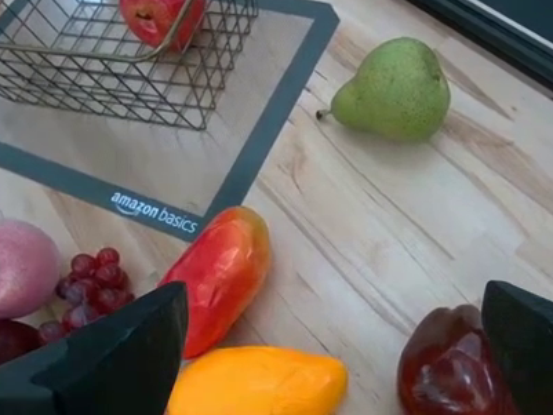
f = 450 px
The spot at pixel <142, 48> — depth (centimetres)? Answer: 50.5
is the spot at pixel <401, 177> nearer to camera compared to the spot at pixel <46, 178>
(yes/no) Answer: yes
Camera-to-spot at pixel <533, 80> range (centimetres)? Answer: 39.0
